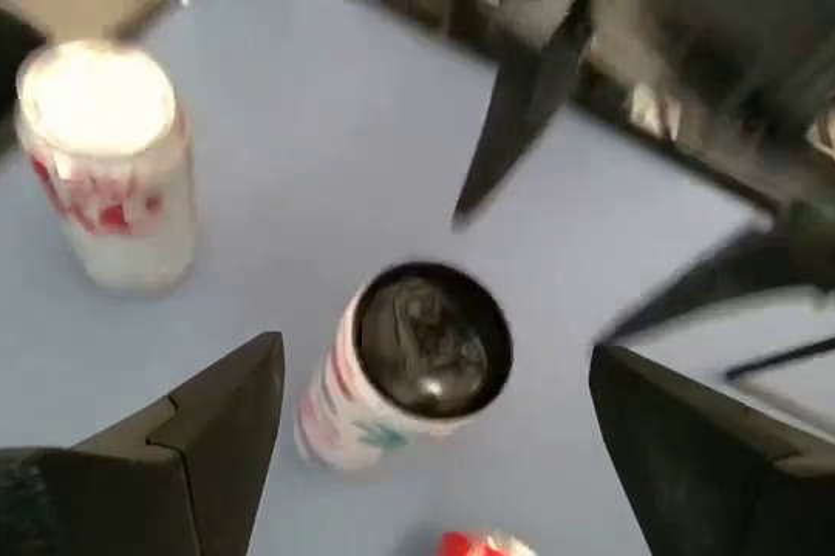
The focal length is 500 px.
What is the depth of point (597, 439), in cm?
34.1
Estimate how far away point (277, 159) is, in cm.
37.0
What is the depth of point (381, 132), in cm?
41.3
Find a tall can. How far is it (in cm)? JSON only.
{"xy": [99, 118], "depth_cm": 19.9}
